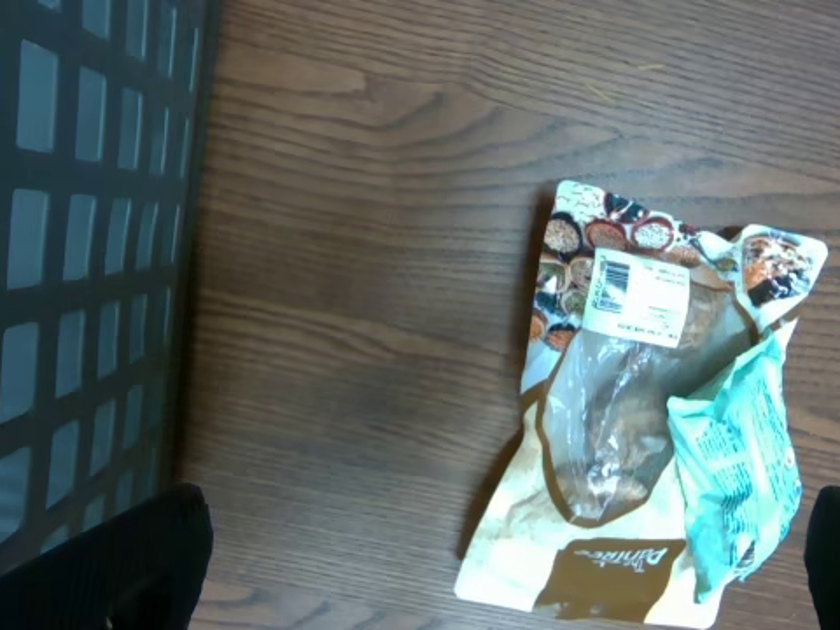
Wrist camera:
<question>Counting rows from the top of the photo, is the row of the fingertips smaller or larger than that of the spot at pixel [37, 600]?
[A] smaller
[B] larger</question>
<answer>[A] smaller</answer>
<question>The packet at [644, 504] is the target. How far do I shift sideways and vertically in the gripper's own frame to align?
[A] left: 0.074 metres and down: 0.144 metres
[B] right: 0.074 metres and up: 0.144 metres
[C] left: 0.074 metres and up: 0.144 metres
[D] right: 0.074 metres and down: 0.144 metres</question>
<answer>[D] right: 0.074 metres and down: 0.144 metres</answer>
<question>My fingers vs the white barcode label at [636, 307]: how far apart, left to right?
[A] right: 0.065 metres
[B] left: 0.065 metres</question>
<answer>[A] right: 0.065 metres</answer>
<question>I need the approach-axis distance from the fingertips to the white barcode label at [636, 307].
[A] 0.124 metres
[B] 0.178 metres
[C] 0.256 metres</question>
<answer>[B] 0.178 metres</answer>
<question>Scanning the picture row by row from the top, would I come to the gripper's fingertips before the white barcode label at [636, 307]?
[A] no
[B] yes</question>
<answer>[A] no</answer>
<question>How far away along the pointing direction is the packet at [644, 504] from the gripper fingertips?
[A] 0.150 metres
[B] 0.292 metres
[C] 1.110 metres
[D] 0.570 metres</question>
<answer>[A] 0.150 metres</answer>
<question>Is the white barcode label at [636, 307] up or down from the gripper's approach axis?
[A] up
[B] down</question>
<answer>[B] down</answer>
